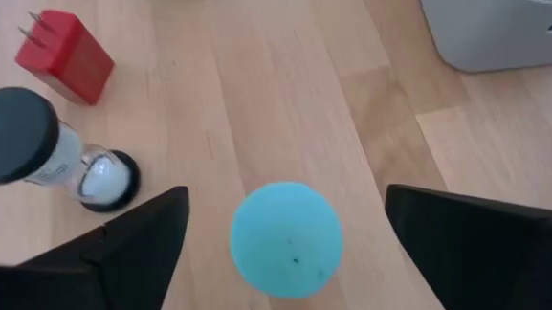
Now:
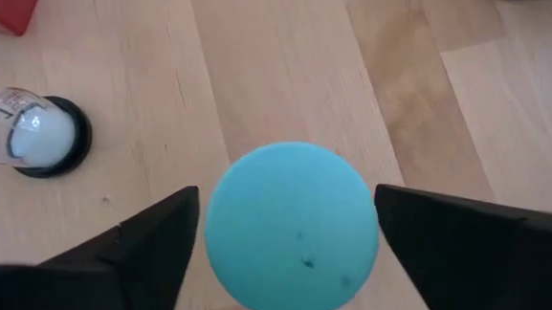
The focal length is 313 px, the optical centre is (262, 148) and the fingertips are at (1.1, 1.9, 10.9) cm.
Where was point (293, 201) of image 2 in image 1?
[286, 219]
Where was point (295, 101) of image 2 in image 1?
[299, 153]
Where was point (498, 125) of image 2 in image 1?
[468, 174]
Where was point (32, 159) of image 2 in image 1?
[96, 197]
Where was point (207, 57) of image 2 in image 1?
[230, 120]
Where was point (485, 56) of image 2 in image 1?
[454, 118]
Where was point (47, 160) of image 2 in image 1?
[108, 198]
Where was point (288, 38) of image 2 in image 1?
[293, 105]
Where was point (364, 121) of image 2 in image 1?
[354, 170]
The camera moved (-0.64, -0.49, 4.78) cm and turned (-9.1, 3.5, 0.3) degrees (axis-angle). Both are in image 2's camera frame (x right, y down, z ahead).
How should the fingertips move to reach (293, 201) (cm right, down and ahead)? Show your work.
In image 1: (286, 219)
Lens distortion: small
With the camera's turn undone = (286, 219) rotated by (9.1, -3.5, -0.3) degrees = (267, 168)
Parallax in y = 168 - 201 = -33 px
Pixels from centre = 168 - 148 = 20 px
Depth = (focal length * move down - pixels from centre * move ahead) / parallax = (313 * (-0.49) - 20 * 4.78) / (-33) = (-153.37 - 95.6) / (-33) = -248.97 / (-33) = 7.5 cm
Right of the camera = (x - centre x) * depth / focal length = (293 - 262) * 7.5 / 313 = 0.7 cm
Down from the camera = (y - centre y) * depth / focal length = (201 - 148) * 7.5 / 313 = 1.3 cm
From the fingertips = (right, down, depth) - fingertips = (0.7, 1.3, 7.5) - (1.1, 1.9, 10.9) = (-0.4, -0.6, -3.4) cm
Between the fingers? maybe
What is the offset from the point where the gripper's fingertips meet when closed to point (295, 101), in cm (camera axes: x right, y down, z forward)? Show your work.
In image 1: (299, 153)
Lens distortion: small
With the camera's turn undone = (299, 153) rotated by (9.1, -3.5, -0.3) degrees = (280, 103)
Parallax in x = 280 - 295 = -15 px
Pixels from centre = 280 - 262 = 18 px
Depth = (focal length * move right - pixels from centre * move ahead) / parallax = (313 * (-0.64) - 18 * 4.78) / (-15) = (-200.32 - 86.04) / (-15) = -286.36 / (-15) = 19.1 cm
Right of the camera = (x - centre x) * depth / focal length = (295 - 262) * 19.1 / 313 = 2.0 cm
Down from the camera = (y - centre y) * depth / focal length = (101 - 148) * 19.1 / 313 = -2.9 cm
From the fingertips = (right, down, depth) - fingertips = (2.0, -2.9, 19.1) - (1.1, 1.9, 10.9) = (0.9, -4.8, 8.2) cm
Between the fingers? no
